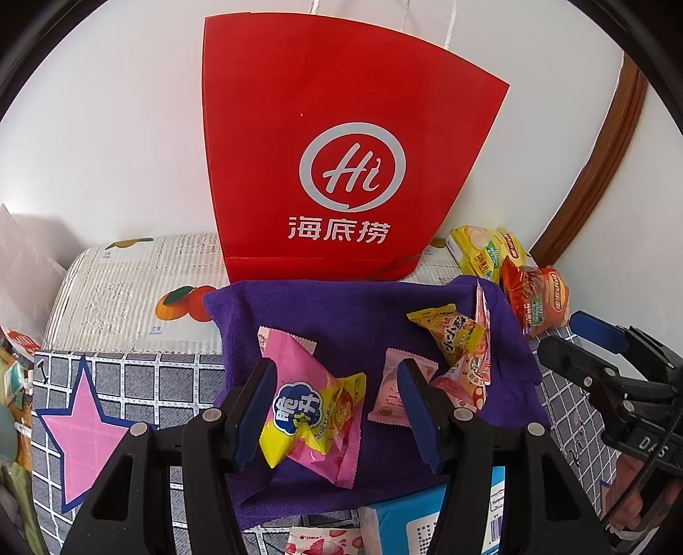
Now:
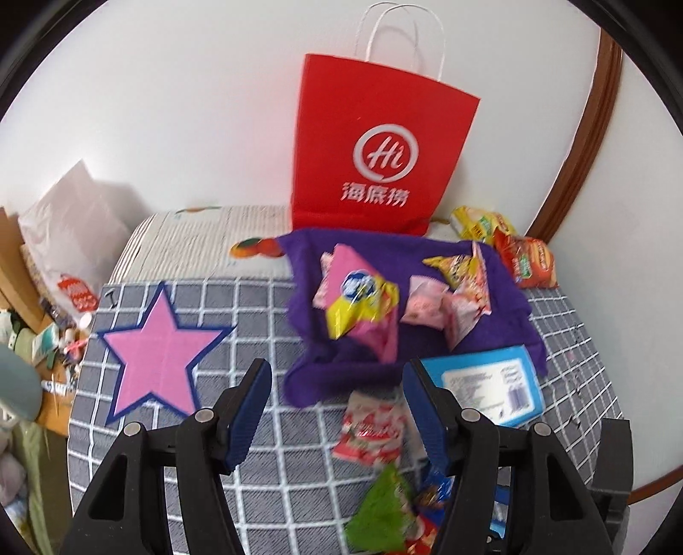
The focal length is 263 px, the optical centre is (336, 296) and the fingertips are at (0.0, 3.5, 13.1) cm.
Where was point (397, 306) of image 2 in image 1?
[363, 401]
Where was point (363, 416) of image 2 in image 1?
[309, 544]
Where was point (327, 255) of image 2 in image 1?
[266, 329]
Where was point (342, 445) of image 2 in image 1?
out of view
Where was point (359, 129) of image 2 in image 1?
[306, 132]
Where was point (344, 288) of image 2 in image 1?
[274, 410]
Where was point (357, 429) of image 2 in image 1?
out of view
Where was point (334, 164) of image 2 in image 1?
[269, 190]
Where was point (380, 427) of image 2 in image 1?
out of view
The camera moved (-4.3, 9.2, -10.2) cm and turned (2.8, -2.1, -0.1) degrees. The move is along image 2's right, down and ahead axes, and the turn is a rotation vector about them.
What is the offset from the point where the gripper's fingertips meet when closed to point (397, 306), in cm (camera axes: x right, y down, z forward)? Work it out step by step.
Match in image 1: (363, 401)
Lens distortion: small
Corrected for the turn = (363, 401) rotated by (-2.8, 2.1, 0.1) degrees = (373, 417)
Parallax in y = 417 − 306 = 111 px
Pixels from centre = 417 − 296 = 121 px
Depth = (focal length × move down − pixels from centre × move ahead) / parallax = (263 × 9.2 − 121 × (-10.2)) / 111 = (2419.6 − (-1234.2)) / 111 = 3653.8 / 111 = 32.9 cm
Right of the camera ≈ 7.9 cm
Down from the camera ≈ 1.3 cm
Offset = (right, down, depth) − fingertips = (7.9, 1.3, 32.9) − (0.0, 3.5, 13.1) = (7.9, -2.2, 19.8) cm
Between the fingers? no
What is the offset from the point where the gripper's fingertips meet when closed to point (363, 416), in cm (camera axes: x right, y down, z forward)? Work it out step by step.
Match in image 1: (309, 544)
Lens distortion: too large to triangulate
Depth by eye ≈ 23.1 cm
Right of the camera ≈ 2.7 cm
Down from the camera ≈ 11.4 cm
Offset = (right, down, depth) − fingertips = (2.7, 11.4, 23.1) − (0.0, 3.5, 13.1) = (2.7, 7.9, 10.0) cm
Between the fingers? no
